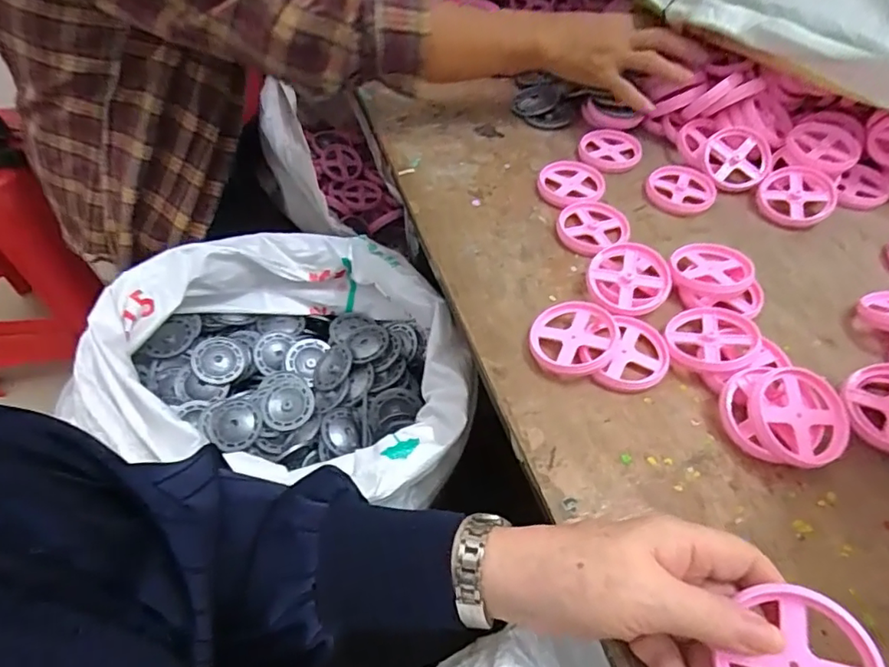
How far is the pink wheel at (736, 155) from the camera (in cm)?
54.3
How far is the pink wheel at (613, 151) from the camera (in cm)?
56.8
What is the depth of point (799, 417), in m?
0.350
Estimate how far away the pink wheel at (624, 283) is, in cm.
43.8
